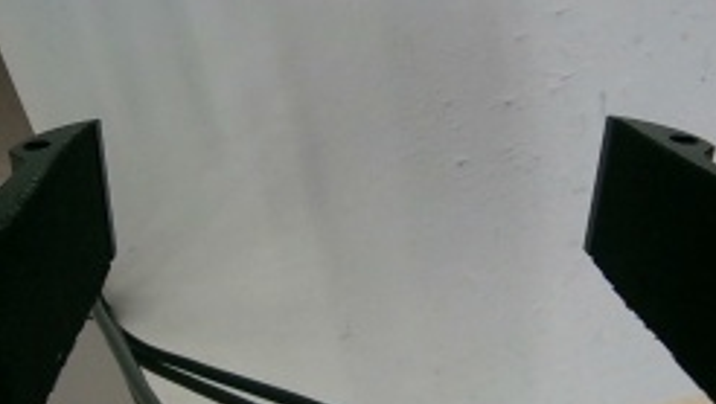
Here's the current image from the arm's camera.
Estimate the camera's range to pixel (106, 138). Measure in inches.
9.8
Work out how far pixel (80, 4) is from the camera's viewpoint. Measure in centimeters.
22.7
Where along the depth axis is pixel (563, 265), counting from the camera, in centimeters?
32.1
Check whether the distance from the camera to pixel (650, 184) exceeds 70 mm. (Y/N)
Y
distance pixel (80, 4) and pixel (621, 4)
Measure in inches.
8.8
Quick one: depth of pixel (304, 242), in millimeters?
286
